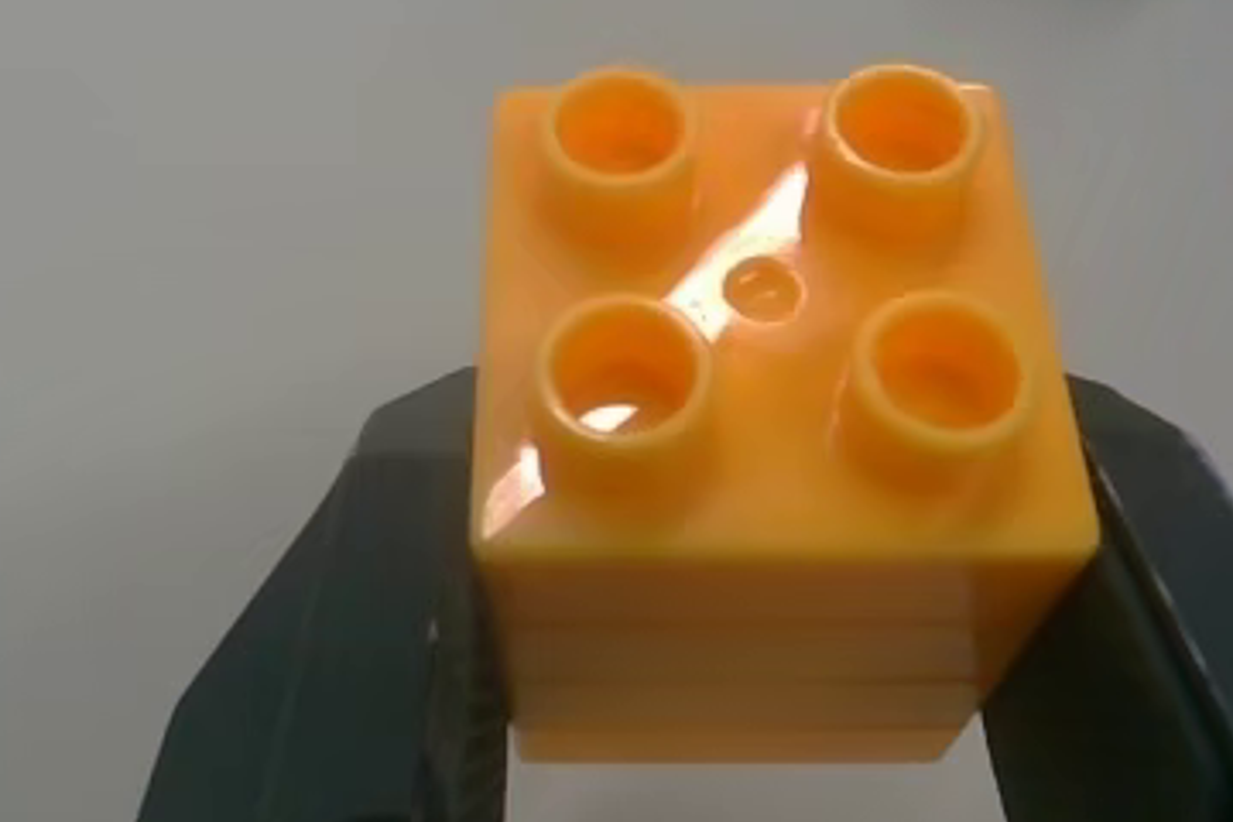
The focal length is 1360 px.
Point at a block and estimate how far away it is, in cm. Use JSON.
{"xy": [775, 484], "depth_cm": 7.0}
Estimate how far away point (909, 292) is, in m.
0.077
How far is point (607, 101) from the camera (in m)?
0.080
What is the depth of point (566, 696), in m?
0.084
